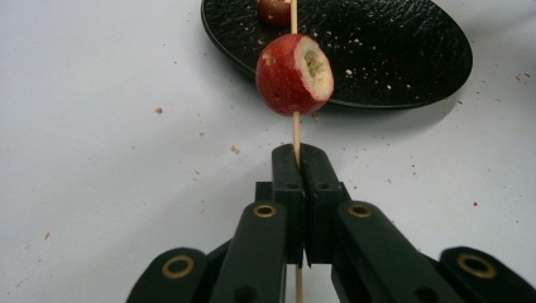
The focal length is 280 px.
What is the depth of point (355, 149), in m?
0.166
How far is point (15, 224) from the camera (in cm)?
12.1
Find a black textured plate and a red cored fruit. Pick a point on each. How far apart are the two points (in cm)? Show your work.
Black textured plate: at (393, 42), depth ≈ 22.5 cm
Red cored fruit: at (295, 77), depth ≈ 8.2 cm
Offset across the image ≈ 11.7 cm
Depth offset = 22.5 - 8.2 = 14.3 cm
Straight-line distance = √(offset across the image² + depth offset²) = √(11.7² + 14.3²) = 18.5 cm
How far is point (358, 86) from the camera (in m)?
0.180
